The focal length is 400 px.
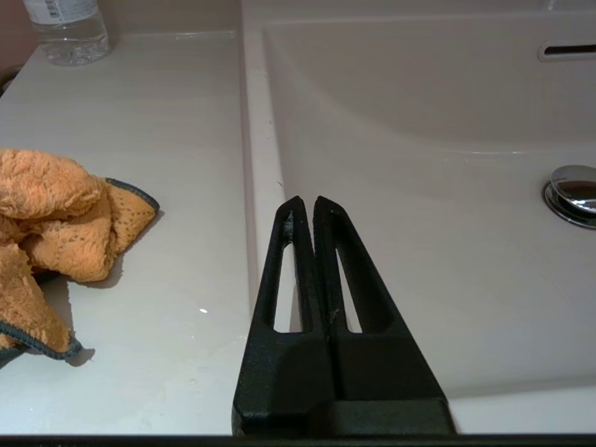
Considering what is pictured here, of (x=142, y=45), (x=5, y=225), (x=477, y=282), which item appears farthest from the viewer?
(x=142, y=45)

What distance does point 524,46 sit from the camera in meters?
0.378

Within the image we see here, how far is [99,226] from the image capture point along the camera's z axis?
0.226 m

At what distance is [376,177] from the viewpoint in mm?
366

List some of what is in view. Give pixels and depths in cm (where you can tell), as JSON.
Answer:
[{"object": "water bottle", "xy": [66, 28]}, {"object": "sink basin", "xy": [433, 124], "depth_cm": 40.3}, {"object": "chrome drain plug", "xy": [589, 194], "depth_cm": 37.2}, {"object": "counter", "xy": [168, 154], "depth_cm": 31.3}, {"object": "yellow-orange towel", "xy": [6, 248], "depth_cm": 18.6}]

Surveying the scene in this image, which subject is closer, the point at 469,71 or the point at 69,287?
the point at 69,287

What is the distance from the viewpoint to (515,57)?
1.252 feet

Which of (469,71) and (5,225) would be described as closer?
(5,225)

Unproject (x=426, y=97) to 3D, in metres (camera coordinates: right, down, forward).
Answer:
(0.121, -0.120, 0.392)

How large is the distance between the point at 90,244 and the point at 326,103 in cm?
25.2

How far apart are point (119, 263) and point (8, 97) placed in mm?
242

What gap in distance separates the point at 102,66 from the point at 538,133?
17.59 inches

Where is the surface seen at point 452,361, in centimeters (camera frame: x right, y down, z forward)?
(10.0, 8.9, 26.6)

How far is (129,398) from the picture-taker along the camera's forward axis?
19.1 centimetres

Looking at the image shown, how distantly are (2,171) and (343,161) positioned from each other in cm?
25.5

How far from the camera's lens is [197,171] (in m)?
0.301

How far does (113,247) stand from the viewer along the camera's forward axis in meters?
0.235

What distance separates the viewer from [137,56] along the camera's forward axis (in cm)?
42.3
